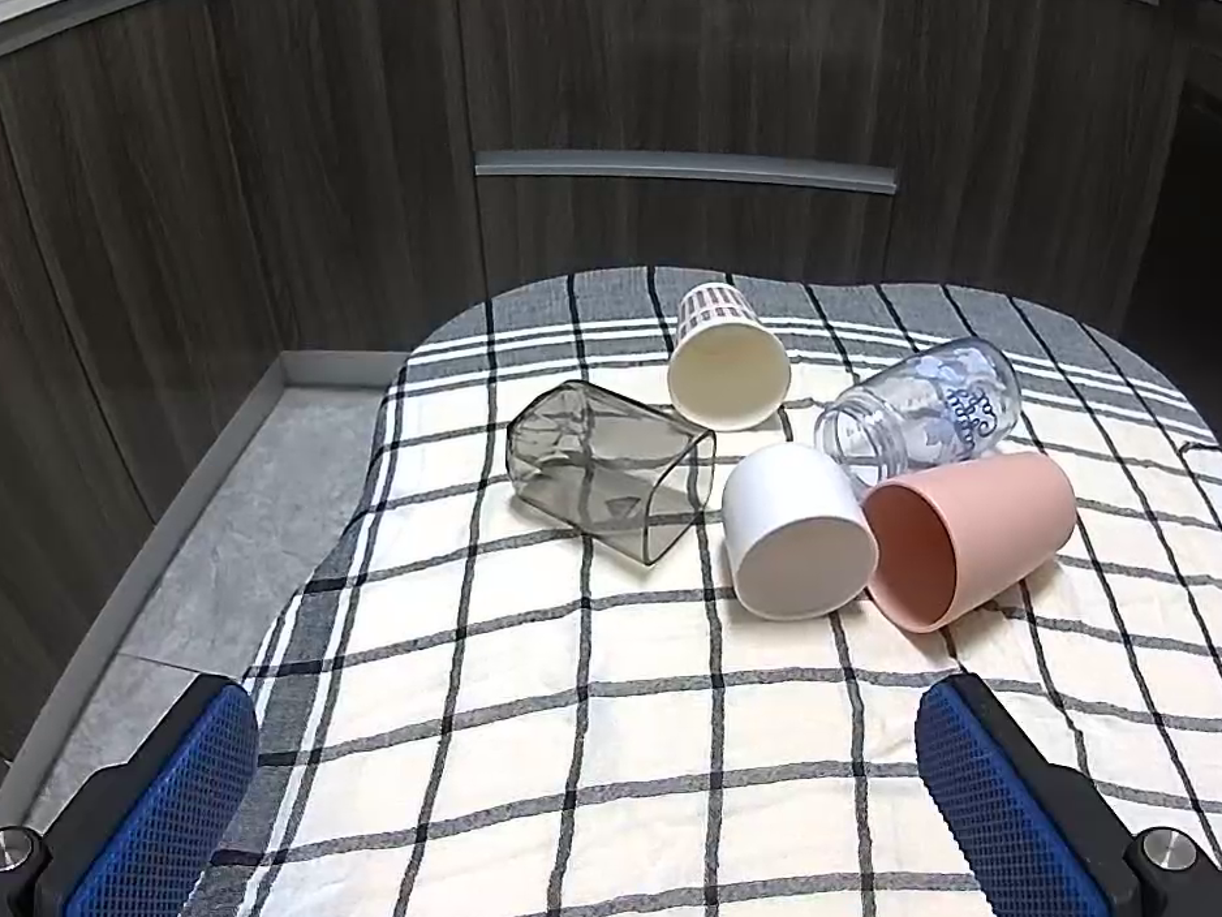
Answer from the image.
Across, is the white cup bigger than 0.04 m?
Yes.
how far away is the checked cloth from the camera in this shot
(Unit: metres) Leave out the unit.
0.279
